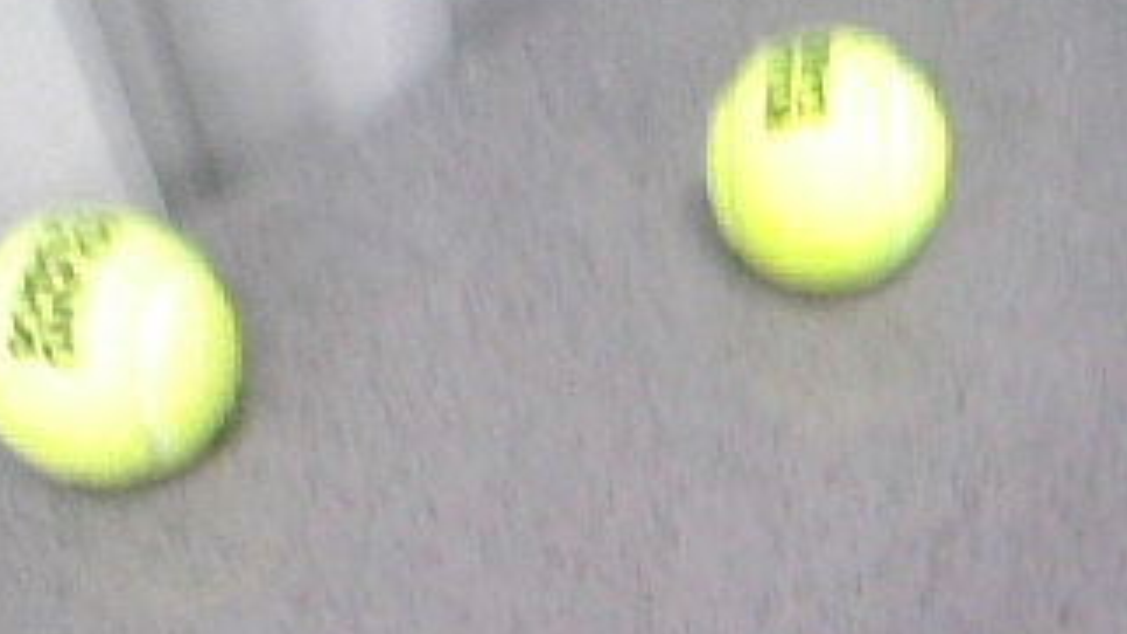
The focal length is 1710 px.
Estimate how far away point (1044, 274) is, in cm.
49.8
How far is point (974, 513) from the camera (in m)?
0.45
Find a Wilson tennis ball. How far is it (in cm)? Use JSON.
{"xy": [96, 313], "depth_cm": 41.8}
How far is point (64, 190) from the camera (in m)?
0.51
